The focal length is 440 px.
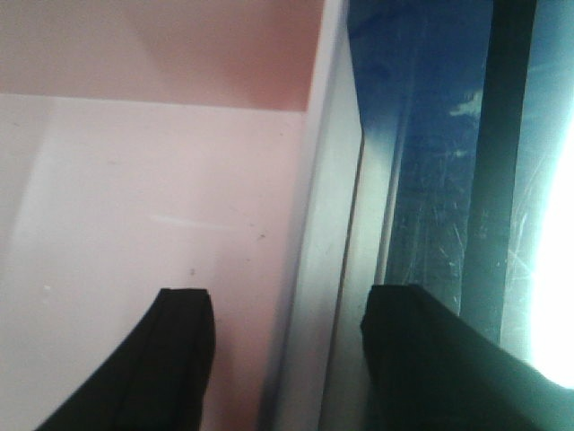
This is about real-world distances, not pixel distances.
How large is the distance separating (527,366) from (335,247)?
0.08 m

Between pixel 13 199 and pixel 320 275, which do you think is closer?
pixel 320 275

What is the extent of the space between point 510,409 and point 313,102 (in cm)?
6.3

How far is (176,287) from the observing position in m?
0.21

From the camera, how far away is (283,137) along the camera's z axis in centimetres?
20.9

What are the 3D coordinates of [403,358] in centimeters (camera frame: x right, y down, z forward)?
(2.1, 2.9, 8.3)

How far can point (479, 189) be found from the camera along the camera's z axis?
19.0 cm

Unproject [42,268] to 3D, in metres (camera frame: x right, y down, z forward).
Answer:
(-0.125, 0.034, 0.230)

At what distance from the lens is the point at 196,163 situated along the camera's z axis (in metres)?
0.22

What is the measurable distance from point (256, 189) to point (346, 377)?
0.09 meters

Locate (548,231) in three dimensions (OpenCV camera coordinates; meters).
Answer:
(0.104, 0.011, 0.180)

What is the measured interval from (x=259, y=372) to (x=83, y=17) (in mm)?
159

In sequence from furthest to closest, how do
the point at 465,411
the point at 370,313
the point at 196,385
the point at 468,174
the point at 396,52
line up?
the point at 396,52 → the point at 468,174 → the point at 370,313 → the point at 196,385 → the point at 465,411

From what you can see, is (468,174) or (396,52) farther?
(396,52)

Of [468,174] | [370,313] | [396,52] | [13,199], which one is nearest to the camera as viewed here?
[370,313]

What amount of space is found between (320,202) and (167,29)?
0.10 meters

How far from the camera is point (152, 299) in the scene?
209mm

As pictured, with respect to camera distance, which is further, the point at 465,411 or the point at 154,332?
the point at 154,332

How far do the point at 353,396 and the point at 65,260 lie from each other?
0.510 ft

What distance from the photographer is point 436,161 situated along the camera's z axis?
198 millimetres

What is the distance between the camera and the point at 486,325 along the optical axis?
0.583 ft

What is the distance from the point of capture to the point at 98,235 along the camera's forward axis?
22.4 centimetres

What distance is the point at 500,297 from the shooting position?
179 mm
